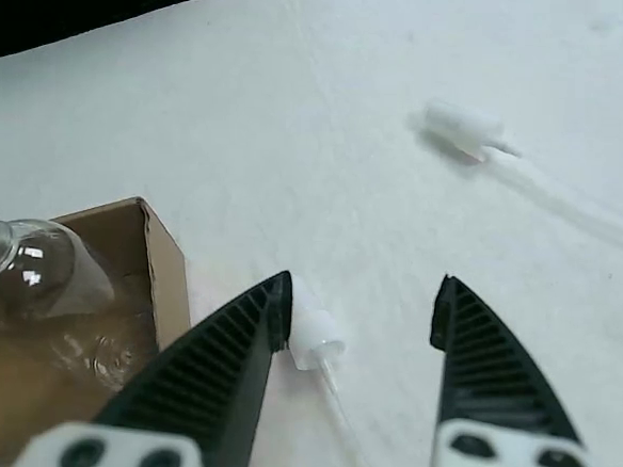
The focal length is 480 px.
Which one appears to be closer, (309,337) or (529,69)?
(309,337)

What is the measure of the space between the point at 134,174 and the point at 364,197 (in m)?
0.151

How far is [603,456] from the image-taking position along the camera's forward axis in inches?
7.37

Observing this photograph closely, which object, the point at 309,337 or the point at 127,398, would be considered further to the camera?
the point at 309,337

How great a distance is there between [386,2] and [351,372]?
0.307 m

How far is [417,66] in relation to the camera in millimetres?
340

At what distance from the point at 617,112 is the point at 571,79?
39 millimetres

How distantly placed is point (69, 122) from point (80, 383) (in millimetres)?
206

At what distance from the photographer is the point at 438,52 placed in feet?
1.135

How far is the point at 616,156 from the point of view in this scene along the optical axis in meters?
0.271

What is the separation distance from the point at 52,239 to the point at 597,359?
0.224m

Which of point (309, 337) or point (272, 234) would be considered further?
point (272, 234)

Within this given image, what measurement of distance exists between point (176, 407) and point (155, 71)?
34.6 cm

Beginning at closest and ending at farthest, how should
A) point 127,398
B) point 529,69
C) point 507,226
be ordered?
point 127,398 → point 507,226 → point 529,69

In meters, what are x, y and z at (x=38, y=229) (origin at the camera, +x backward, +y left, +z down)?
(-0.167, 0.093, -0.001)

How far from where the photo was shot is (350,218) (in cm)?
27.1

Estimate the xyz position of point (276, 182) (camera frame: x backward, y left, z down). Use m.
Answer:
(-0.294, 0.021, -0.031)

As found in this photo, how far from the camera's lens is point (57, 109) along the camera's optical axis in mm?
369

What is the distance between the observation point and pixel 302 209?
279 mm

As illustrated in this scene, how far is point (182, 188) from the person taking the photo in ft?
0.992

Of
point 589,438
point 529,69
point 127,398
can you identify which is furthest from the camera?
point 529,69

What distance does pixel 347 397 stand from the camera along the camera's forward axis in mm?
214

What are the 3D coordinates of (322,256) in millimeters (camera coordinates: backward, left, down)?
(-258, -6, 12)
